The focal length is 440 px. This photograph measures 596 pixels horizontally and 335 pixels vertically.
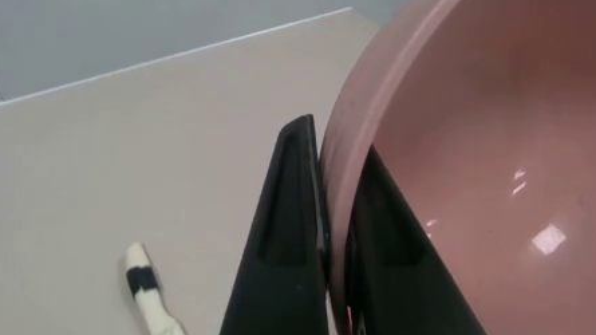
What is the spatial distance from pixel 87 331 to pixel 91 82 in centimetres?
34.5

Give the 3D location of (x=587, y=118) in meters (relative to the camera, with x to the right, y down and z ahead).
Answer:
(0.093, -0.016, 0.142)

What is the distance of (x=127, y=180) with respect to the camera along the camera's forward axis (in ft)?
1.481

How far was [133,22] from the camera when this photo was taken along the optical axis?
57.3 centimetres

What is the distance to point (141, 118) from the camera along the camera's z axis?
1.716 ft

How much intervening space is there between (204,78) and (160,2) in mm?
117

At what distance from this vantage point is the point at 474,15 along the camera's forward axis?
11.1 cm

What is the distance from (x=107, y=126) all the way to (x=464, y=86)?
46.5 cm

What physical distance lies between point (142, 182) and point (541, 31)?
0.404 m

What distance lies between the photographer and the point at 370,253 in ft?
0.249

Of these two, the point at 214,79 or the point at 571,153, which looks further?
the point at 214,79

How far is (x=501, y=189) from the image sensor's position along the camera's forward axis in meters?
0.146

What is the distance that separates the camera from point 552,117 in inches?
5.58

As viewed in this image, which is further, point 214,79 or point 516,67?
point 214,79

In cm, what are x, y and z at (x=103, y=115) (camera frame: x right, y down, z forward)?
(-23.3, -6.2, 51.9)

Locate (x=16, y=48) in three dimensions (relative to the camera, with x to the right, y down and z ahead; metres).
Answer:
(-0.337, -0.142, 0.511)

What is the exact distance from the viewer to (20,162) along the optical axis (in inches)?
17.90

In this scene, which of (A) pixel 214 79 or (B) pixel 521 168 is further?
(A) pixel 214 79

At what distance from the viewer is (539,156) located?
5.72 inches

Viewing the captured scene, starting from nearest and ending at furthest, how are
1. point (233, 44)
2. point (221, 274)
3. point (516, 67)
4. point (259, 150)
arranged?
point (516, 67), point (221, 274), point (259, 150), point (233, 44)

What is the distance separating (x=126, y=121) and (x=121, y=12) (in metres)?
0.152

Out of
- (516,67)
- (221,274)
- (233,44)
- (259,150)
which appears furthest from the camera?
(233,44)

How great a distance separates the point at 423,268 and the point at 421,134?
0.214 feet
